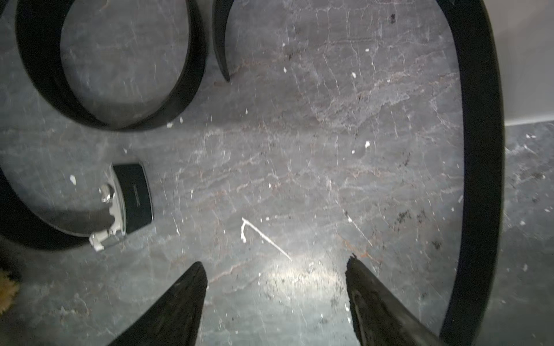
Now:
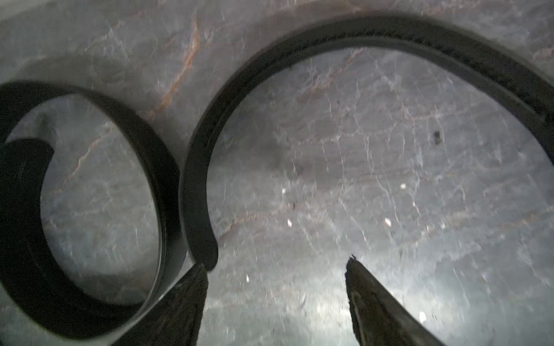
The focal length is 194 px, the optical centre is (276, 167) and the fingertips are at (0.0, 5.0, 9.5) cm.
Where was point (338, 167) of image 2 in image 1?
[325, 32]
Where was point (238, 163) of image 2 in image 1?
[252, 18]
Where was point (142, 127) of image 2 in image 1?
out of view
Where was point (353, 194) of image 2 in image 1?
[333, 52]
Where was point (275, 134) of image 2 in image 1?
[282, 0]
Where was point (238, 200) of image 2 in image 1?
[247, 48]
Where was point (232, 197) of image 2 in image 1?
[243, 45]
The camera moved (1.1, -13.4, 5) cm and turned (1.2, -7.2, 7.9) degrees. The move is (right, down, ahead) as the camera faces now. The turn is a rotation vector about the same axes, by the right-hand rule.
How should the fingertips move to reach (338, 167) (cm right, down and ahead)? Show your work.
Same point in image 1: (325, 32)
Lens distortion: small
With the camera's turn undone = (325, 32) rotated by (-1.2, 7.2, -7.9) degrees = (331, 26)
Shift in y = 26 - 167 = -141 px
Pixels from centre = 26 - 167 = -141 px
Depth = (focal length * move down - pixels from centre * move ahead) / shift = (194 * (-13.4) - (-141) * 5) / (-141) = (-2599.6 - (-705)) / (-141) = -1894.6 / (-141) = 13.4 cm
Right of the camera = (x - centre x) * depth / focal length = (338 - 276) * 13.4 / 194 = 4.3 cm
Down from the camera = (y - centre y) * depth / focal length = (167 - 167) * 13.4 / 194 = 0.0 cm
Offset = (right, down, depth) - fingertips = (4.3, 0.0, 13.4) - (0.0, 5.0, 9.5) = (4.3, -5.0, 3.9) cm
Between the fingers? no
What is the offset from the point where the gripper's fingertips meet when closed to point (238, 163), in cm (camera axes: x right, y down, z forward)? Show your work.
Same point in image 1: (252, 18)
Lens distortion: small, but non-square pixels can throw off triangulation
Estimated depth: about 15.6 cm
Right of the camera = (x - centre x) * depth / focal length = (238 - 276) * 15.6 / 194 = -3.1 cm
Down from the camera = (y - centre y) * depth / focal length = (163 - 167) * 15.6 / 194 = -0.3 cm
Offset = (right, down, depth) - fingertips = (-3.1, -0.3, 15.6) - (0.0, 5.0, 9.5) = (-3.1, -5.3, 6.1) cm
Between the fingers? no
